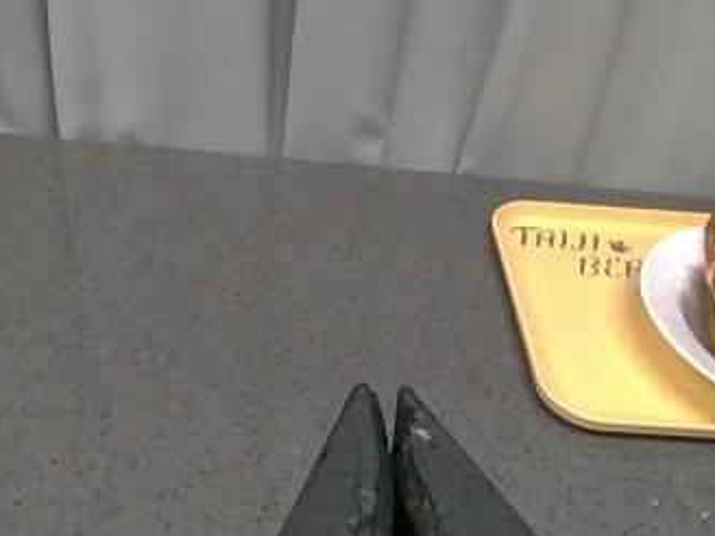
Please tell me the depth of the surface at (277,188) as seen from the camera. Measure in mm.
~675 millimetres
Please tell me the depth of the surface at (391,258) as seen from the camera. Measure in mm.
~611 millimetres
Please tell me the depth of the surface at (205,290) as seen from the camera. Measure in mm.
~557 millimetres
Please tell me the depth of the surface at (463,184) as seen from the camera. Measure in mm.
~709 millimetres
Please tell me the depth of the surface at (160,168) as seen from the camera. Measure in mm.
~679 millimetres
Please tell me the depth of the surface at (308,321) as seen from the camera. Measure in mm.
~543 millimetres
